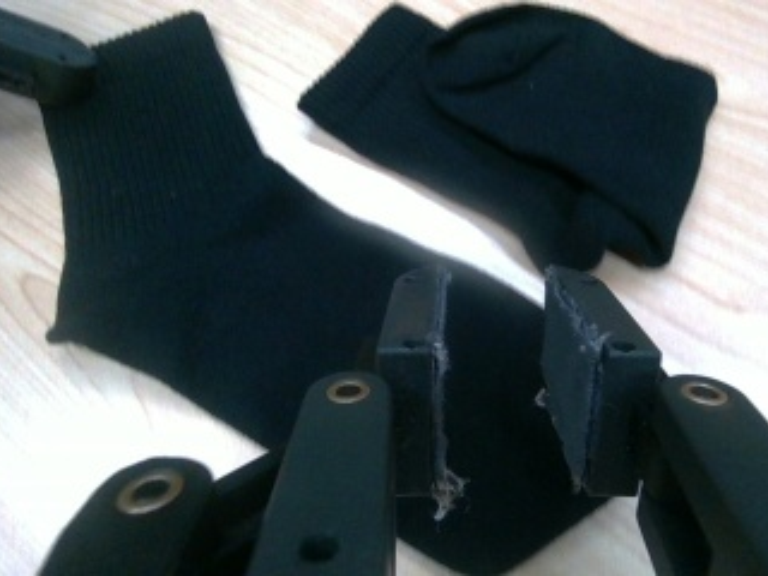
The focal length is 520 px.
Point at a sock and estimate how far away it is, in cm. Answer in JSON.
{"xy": [524, 111], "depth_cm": 19.2}
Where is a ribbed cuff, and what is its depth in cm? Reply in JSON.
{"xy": [399, 32], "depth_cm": 21.3}
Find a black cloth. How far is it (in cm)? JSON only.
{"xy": [226, 284], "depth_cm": 17.4}
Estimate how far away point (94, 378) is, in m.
0.163
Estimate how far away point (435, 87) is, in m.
0.198
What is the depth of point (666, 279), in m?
0.174
